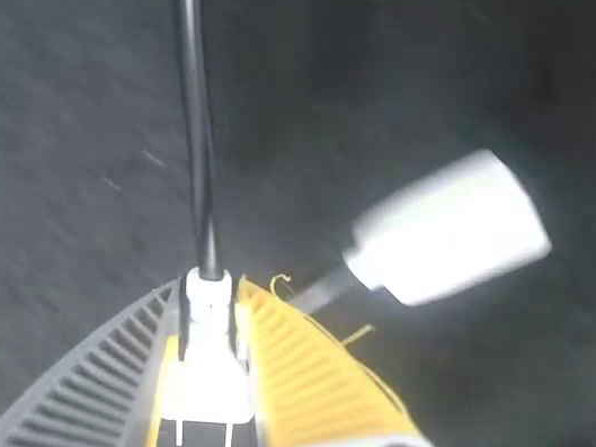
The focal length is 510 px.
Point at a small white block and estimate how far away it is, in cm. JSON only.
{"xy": [450, 244], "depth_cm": 15.5}
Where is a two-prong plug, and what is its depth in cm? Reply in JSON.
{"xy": [208, 367], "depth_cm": 12.7}
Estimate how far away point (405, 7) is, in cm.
13.0
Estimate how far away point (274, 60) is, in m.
0.135
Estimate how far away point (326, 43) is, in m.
0.133
